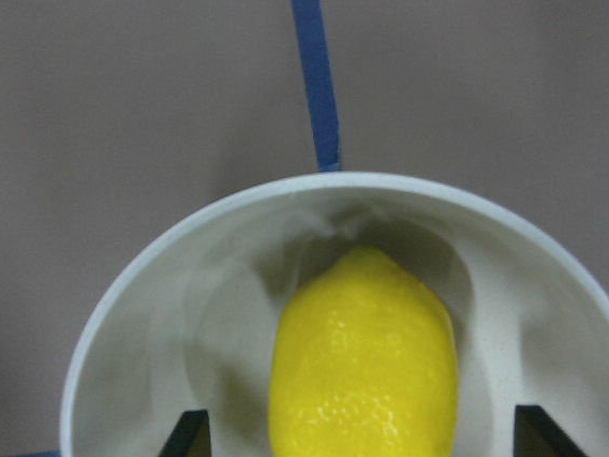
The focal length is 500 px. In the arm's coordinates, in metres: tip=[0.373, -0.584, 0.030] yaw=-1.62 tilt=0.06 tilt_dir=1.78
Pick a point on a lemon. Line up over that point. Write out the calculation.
Lemon: at (362, 382)
Where the gripper would land: (358, 418)
Gap right in the image: about 0.001 m
Gap up in the image: about 0.021 m
Image right, in the arm's axes = (cos(yaw), sin(yaw)) = (cos(-1.62), sin(-1.62)) = (-0.049, -0.999)
Image up, in the arm's axes = (-sin(yaw), cos(yaw)) = (0.999, -0.049)
Move = gap right * image right + gap up * image up = 0.001 * (-0.049, -0.999) + 0.021 * (0.999, -0.049) = (0.021, -0.002) m
Target = tip + move = (0.373, -0.584) + (0.021, -0.002) = (0.394, -0.586) m
Distance to move = sqrt(0.021^2 + (-0.002)^2) = 0.021 m
Lined up before moving (within 0.02 m)? 0.021 >= 0.02, so no
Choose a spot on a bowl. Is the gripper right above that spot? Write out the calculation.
Bowl: at (138, 336)
Where the gripper would land: (358, 418)
Gap right in the image: about -0.063 m
Gap up in the image: about 0.033 m
Image right, in the arm's axes = (cos(yaw), sin(yaw)) = (cos(-1.62), sin(-1.62)) = (-0.049, -0.999)
Image up, in the arm's axes = (-sin(yaw), cos(yaw)) = (0.999, -0.049)
Move = gap right * image right + gap up * image up = -0.063 * (-0.049, -0.999) + 0.033 * (0.999, -0.049) = (0.036, 0.061) m
Target = tip + move = (0.373, -0.584) + (0.036, 0.061) = (0.409, -0.523) m
Distance to move = sqrt(0.036^2 + 0.061^2) = 0.071 m
Lined up (within 0.02 m)? 0.071 >= 0.02, so no
